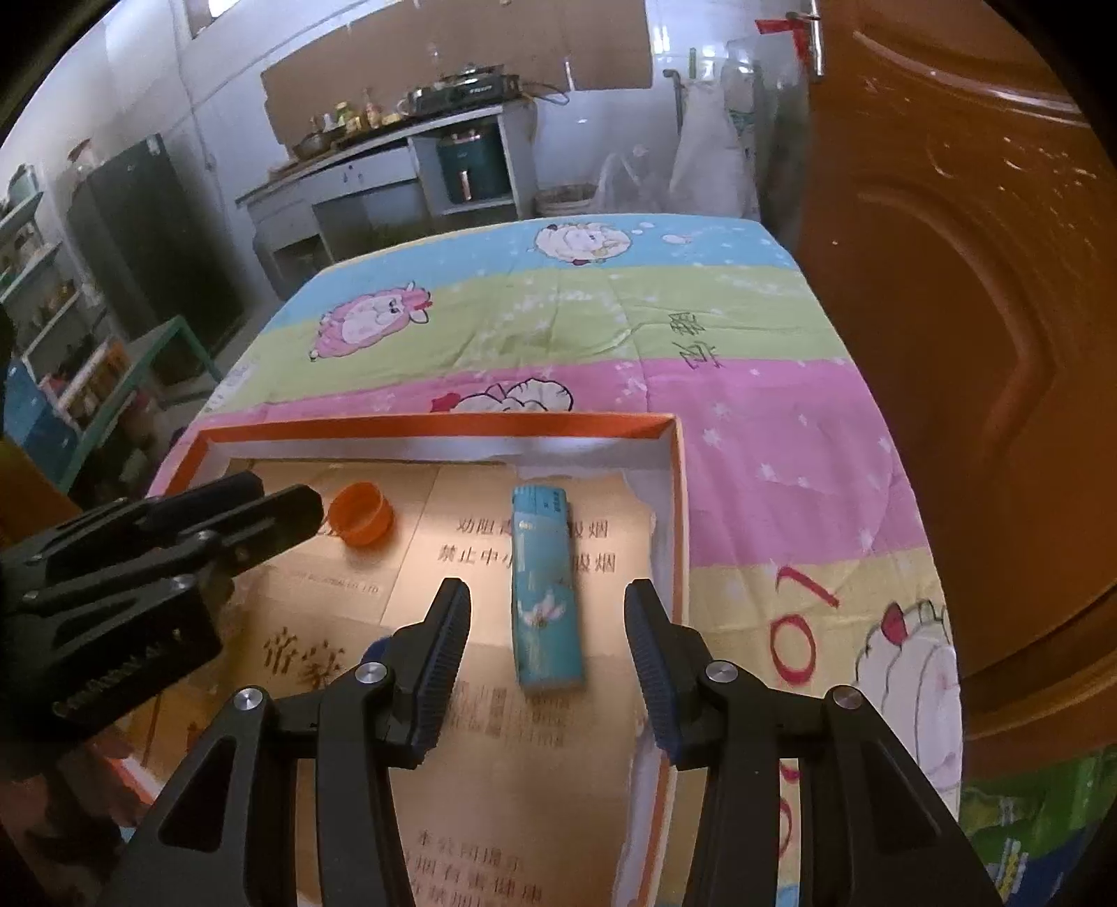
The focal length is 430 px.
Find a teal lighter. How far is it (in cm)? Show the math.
Location: (544, 609)
Edge pixels: (512, 590), (571, 584)
Apparent size = √((571 − 512)² + (590 − 584)²) = 59 px
Physical size ≈ 2.1 cm
Depth = focal length × physical size / apparent size = 430 × 2.1 / 59 = 15.3 cm
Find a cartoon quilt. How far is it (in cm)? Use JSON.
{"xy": [696, 319], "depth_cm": 25.5}
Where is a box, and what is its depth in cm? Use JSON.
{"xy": [525, 792], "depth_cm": 11.5}
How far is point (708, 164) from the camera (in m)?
0.893
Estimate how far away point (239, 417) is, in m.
0.278
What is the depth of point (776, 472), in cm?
17.9
